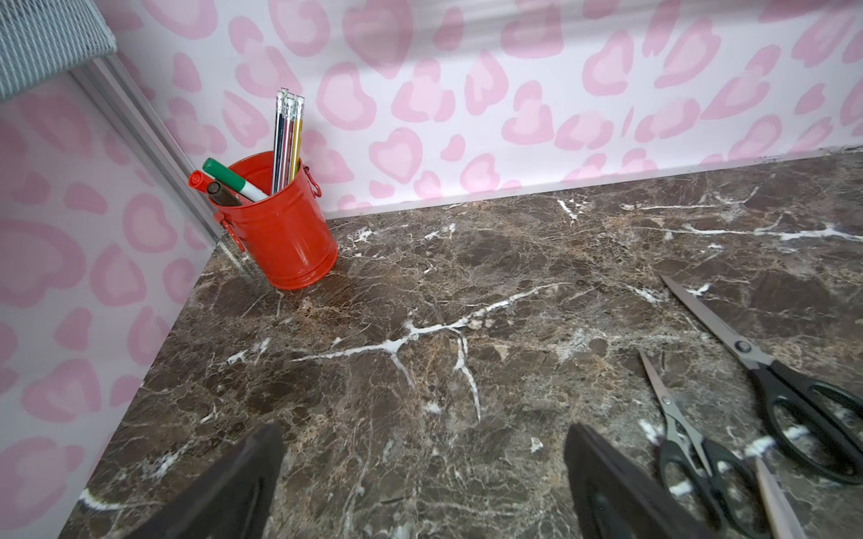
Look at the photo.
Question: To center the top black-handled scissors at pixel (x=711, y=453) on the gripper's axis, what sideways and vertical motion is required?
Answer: Right: 199 mm, down: 112 mm

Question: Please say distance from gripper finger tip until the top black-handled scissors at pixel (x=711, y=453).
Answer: Roughly 239 mm

